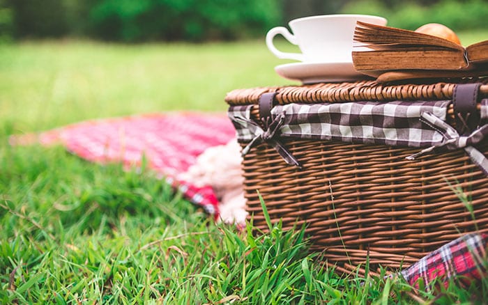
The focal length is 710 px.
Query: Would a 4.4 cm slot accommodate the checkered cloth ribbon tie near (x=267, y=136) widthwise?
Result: No.
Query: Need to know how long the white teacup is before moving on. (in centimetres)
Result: 11.8 cm.
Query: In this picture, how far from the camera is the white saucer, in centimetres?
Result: 70.0 cm.
